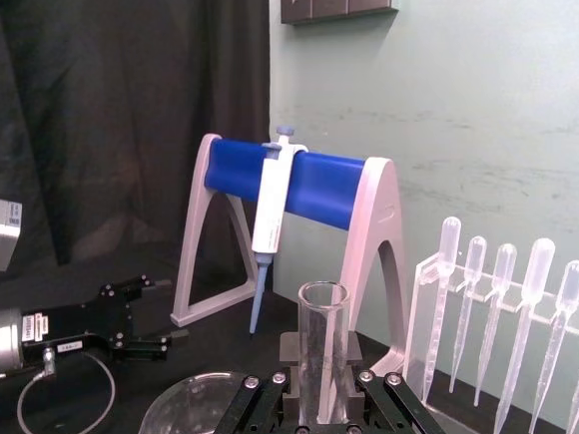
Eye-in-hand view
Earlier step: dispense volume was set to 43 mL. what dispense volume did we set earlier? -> The dispense volume was set to 43 mL.
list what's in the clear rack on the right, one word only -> Pipettes
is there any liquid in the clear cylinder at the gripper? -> No
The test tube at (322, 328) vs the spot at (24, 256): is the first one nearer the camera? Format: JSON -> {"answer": true}
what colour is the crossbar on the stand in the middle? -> Blue
